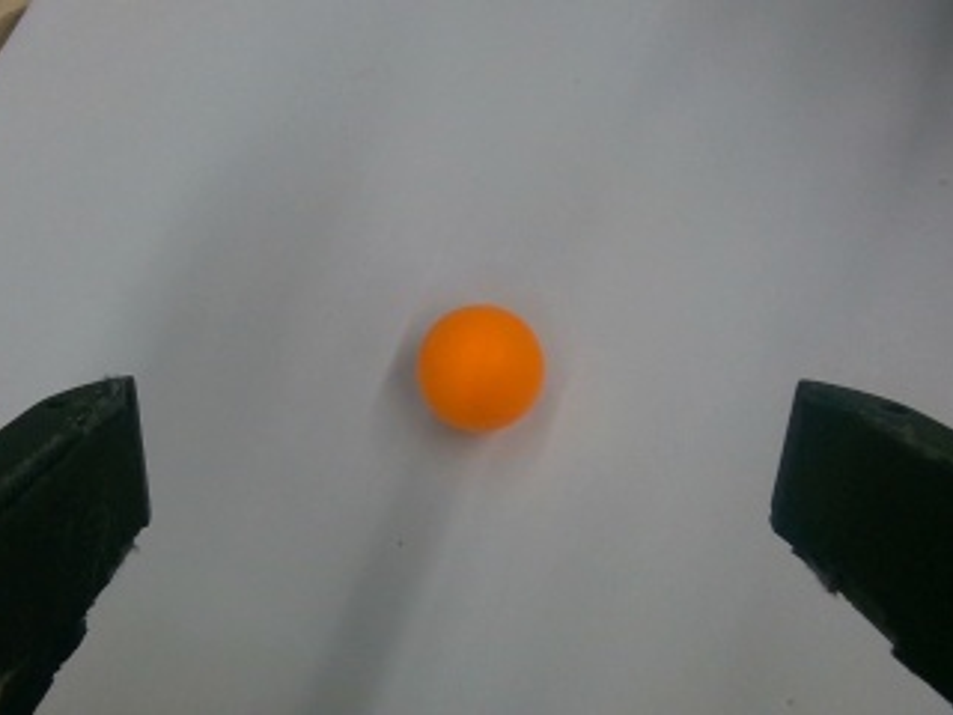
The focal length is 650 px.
### I'm wondering whether the orange ball is less wide than 9 centimetres. Return a boolean.
true

### How far does the camera sit from the orange ball? Answer in centimeters.
19.6

